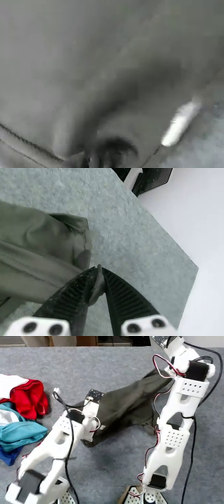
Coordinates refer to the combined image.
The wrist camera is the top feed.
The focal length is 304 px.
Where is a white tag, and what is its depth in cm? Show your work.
Position in the image: (180, 122)
Opposite edges: (163, 146), (197, 97)
Span in the image = √((197 - 163)² + (146 - 97)²) = 60 px
Physical span ≈ 2.9 cm
Depth = focal length · physical span / span in the image = 304 · 2.9 / 60 = 14.7 cm
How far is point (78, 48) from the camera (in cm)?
14.8
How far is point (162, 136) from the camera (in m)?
0.15
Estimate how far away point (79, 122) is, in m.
0.16
